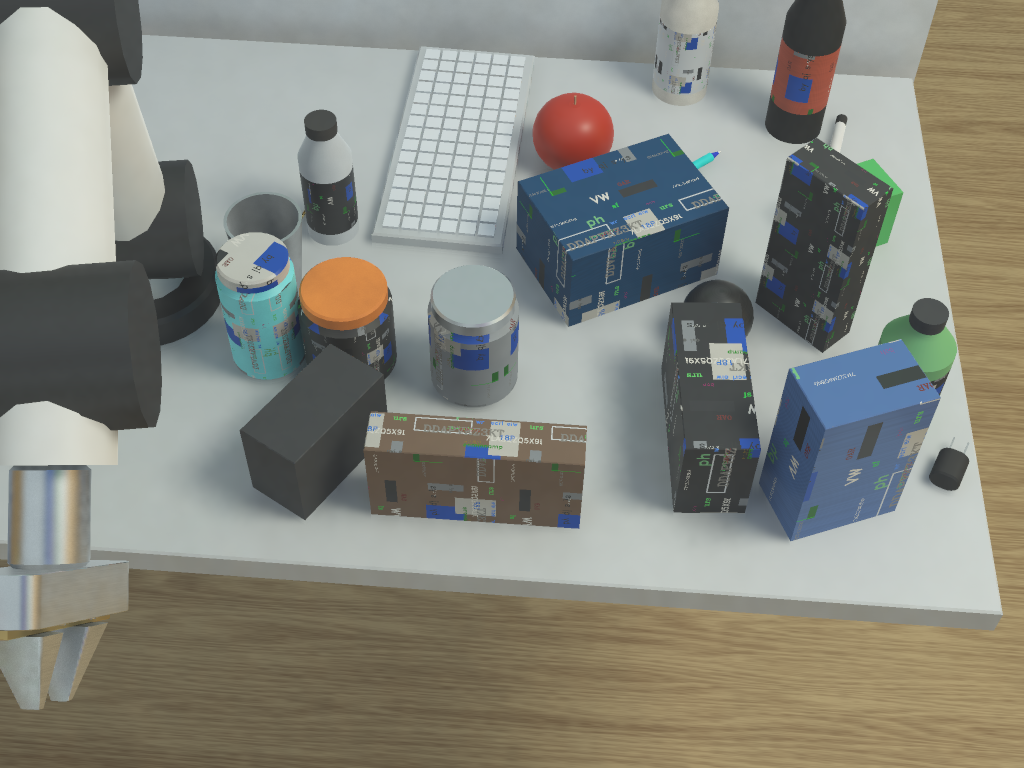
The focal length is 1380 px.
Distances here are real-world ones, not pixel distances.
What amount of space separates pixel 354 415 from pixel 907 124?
0.725 meters

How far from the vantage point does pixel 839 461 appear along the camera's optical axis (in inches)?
42.33

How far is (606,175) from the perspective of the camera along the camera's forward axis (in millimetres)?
1299

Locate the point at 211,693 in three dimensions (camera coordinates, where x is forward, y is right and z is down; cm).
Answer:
(201.7, -44.1, 45.4)

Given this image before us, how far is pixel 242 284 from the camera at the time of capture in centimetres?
115.5

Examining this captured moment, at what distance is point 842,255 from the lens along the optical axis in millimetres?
1189

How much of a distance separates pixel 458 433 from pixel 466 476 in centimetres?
3.6

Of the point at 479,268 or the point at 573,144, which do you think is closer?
the point at 479,268

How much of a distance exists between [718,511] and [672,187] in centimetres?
31.8

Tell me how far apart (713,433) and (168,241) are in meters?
0.499

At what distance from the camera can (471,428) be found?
1.107m

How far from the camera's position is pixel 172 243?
1.203m

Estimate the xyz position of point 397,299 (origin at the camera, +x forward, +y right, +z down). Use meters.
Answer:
(1.320, -0.110, -0.081)

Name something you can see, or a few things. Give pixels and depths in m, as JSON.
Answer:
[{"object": "charger", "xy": [949, 468], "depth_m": 1.175}]

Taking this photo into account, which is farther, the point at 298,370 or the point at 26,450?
the point at 298,370

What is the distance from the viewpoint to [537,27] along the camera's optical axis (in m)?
1.557

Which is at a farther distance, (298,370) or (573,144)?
(573,144)

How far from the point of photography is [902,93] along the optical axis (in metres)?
1.522
